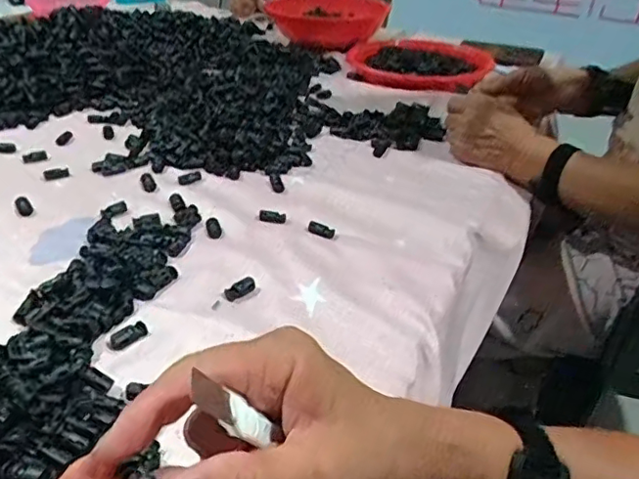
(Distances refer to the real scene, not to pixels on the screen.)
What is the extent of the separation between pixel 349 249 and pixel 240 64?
51.6 cm

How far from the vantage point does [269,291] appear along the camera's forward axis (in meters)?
0.497

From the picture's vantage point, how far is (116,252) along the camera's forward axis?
1.707 ft

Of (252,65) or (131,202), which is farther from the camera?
(252,65)

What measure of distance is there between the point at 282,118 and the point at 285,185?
6.32 inches

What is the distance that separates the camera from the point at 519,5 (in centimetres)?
190.8

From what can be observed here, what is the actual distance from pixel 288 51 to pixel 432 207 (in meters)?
0.496

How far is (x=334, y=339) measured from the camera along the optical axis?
455 millimetres

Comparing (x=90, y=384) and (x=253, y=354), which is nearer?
(x=253, y=354)

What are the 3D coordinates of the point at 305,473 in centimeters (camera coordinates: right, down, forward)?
(-0.5, 8.7, 21.3)

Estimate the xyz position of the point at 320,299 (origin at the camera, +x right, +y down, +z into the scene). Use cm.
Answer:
(0.1, 5.1, 48.7)

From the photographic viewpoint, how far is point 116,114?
0.796m

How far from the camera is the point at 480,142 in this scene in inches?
26.86

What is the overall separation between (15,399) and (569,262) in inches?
22.55

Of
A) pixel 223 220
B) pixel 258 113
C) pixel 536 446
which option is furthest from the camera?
pixel 258 113

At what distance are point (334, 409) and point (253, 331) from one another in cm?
23.9

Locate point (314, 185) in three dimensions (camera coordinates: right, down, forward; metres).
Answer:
(-0.006, -0.061, 0.647)

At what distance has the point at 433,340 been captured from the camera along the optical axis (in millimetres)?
453

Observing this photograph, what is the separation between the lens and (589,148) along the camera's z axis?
2.933ft

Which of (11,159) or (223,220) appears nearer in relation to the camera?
(223,220)

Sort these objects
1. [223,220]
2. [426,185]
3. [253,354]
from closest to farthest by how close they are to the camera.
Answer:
[253,354] < [223,220] < [426,185]

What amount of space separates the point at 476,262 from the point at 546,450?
28.9 centimetres

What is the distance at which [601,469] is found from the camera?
0.298 meters
